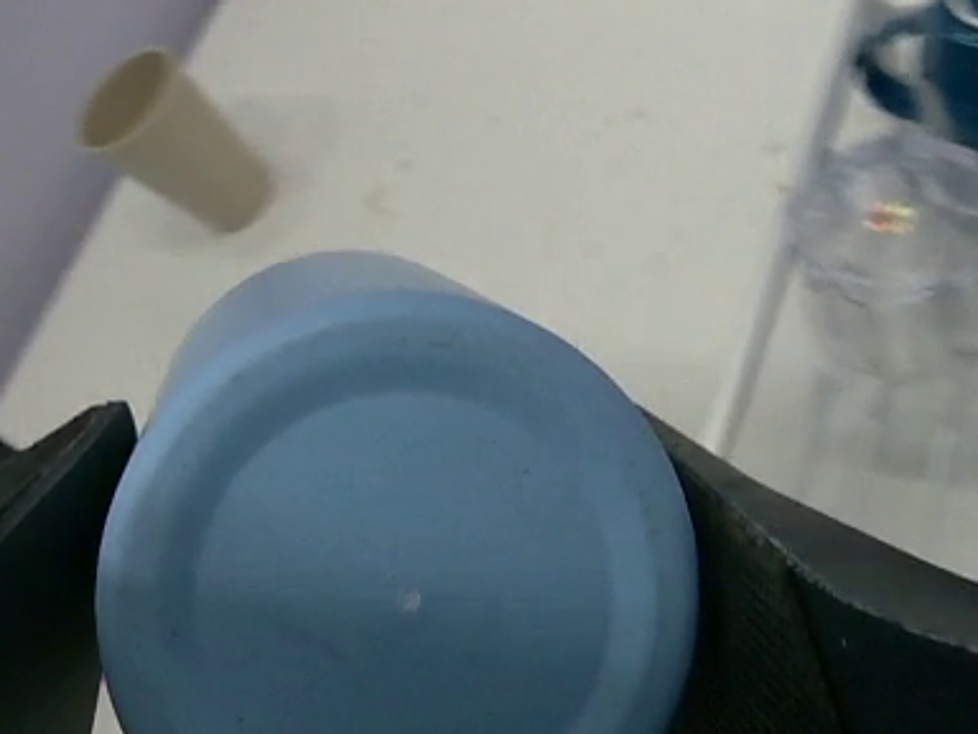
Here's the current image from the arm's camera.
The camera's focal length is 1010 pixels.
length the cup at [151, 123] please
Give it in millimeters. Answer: around 145 mm
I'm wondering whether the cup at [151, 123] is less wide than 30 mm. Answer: nope
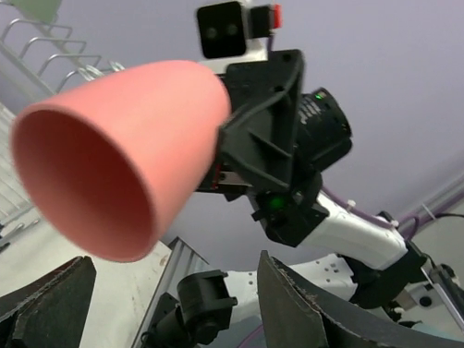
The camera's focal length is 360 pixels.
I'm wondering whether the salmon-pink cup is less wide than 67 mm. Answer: nope
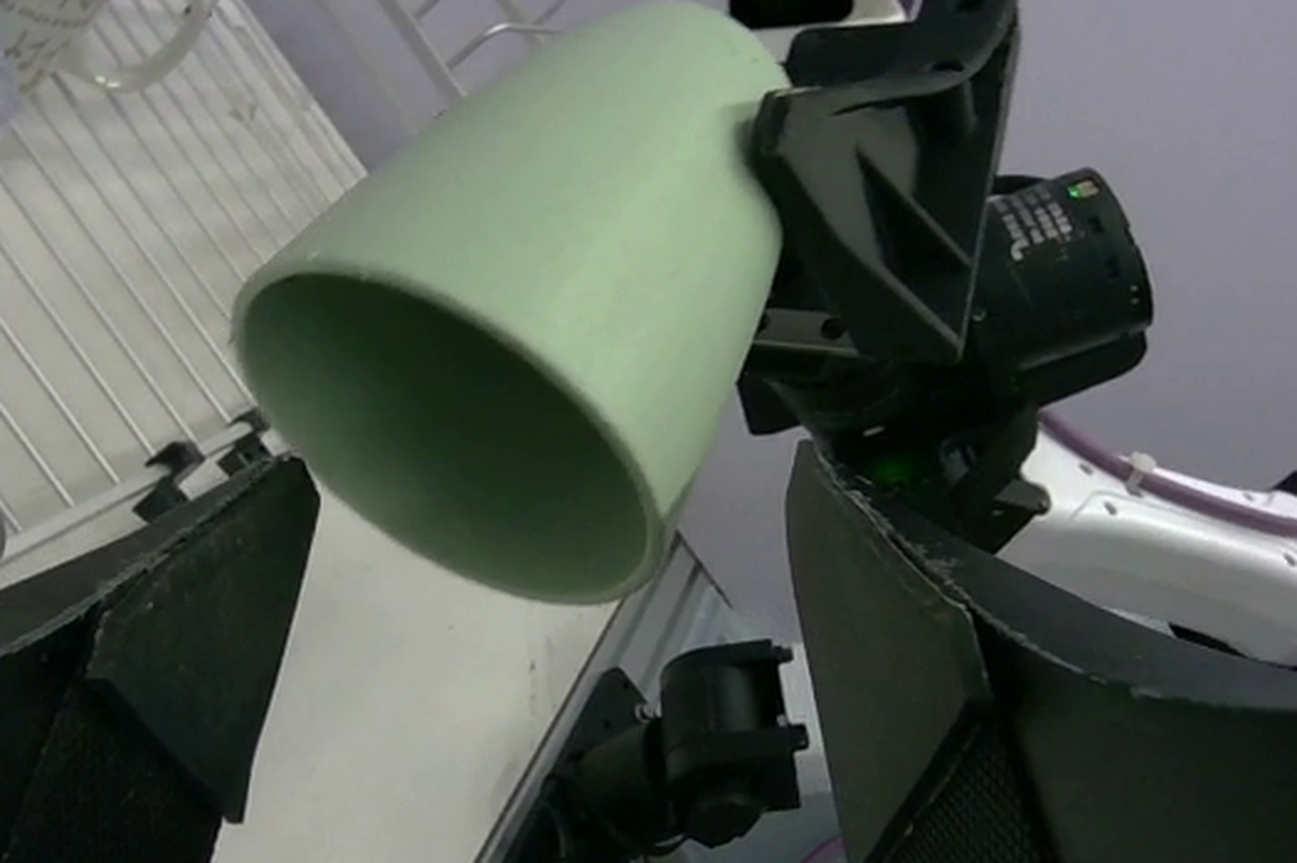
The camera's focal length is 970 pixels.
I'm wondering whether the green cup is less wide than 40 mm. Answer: nope
